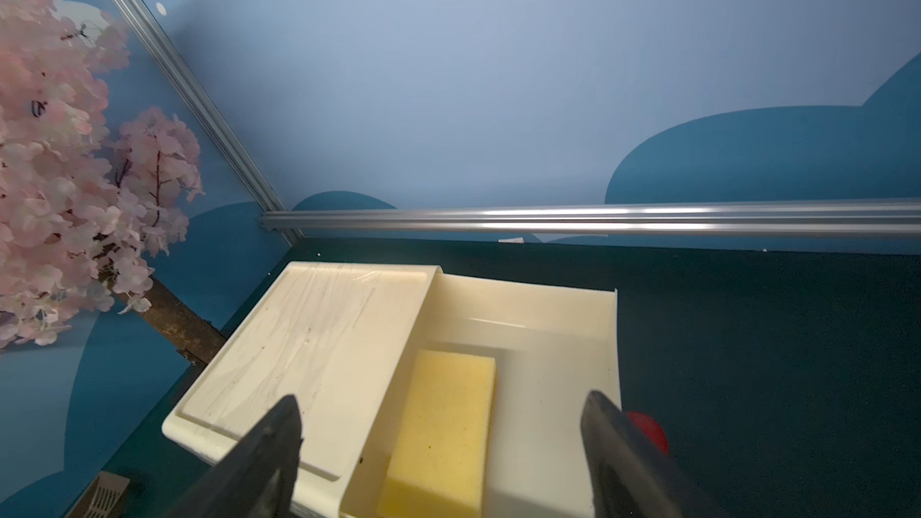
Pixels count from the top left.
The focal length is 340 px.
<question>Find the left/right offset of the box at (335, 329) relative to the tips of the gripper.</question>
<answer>The left/right gap between the gripper fingers and the box at (335, 329) measures 9.1 centimeters left.</answer>
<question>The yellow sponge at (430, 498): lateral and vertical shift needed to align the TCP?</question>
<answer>The horizontal and vertical correction to target the yellow sponge at (430, 498) is 0.3 centimeters left and 18.3 centimeters down.</answer>
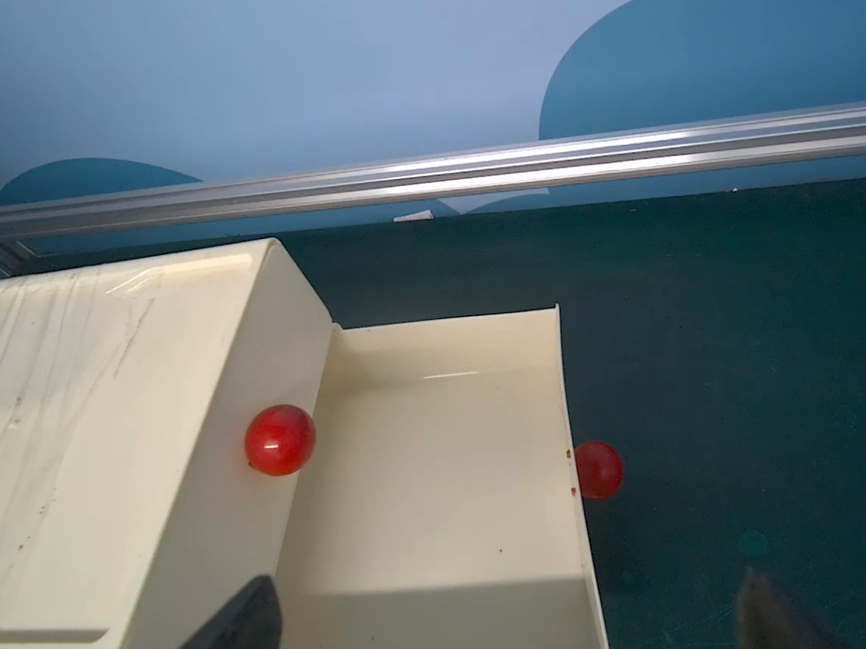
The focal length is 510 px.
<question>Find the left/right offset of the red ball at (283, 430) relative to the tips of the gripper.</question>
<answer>The left/right gap between the gripper fingers and the red ball at (283, 430) measures 10.5 centimeters left.</answer>
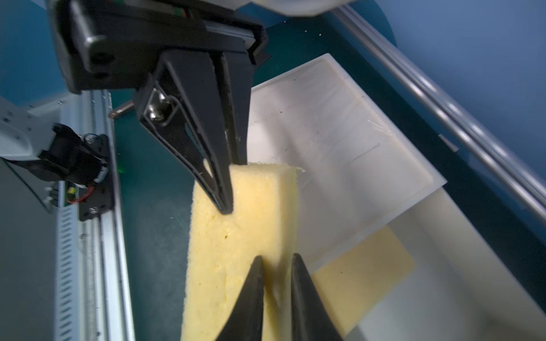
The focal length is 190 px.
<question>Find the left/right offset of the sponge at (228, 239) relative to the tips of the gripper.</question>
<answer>The left/right gap between the gripper fingers and the sponge at (228, 239) measures 3.1 centimeters left.</answer>
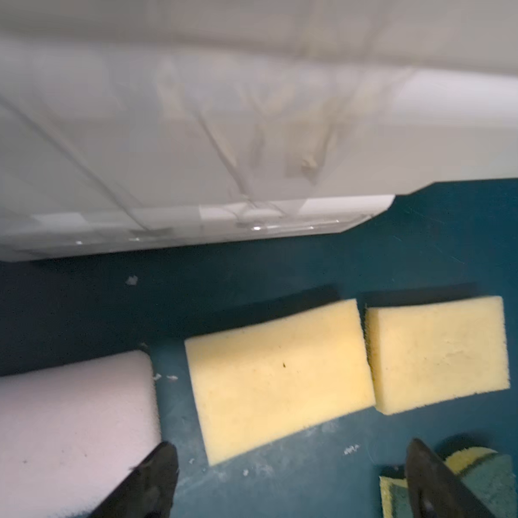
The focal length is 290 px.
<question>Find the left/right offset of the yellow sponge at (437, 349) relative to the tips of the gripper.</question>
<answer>The left/right gap between the gripper fingers and the yellow sponge at (437, 349) measures 10.9 centimeters right.</answer>
